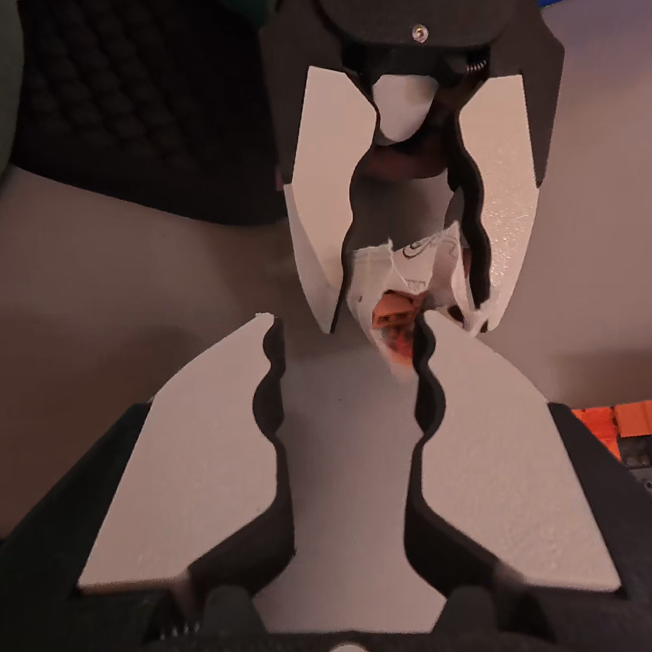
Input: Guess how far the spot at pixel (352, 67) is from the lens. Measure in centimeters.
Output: ~18.1 cm.
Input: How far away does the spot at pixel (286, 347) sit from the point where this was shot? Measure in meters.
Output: ~0.236 m.
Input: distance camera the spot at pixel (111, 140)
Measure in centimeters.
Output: ~24.3 cm.
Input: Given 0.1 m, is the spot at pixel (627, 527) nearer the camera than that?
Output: Yes.
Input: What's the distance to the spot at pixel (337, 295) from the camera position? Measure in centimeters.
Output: ~16.9 cm.
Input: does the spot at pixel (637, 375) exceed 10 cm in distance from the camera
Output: Yes.
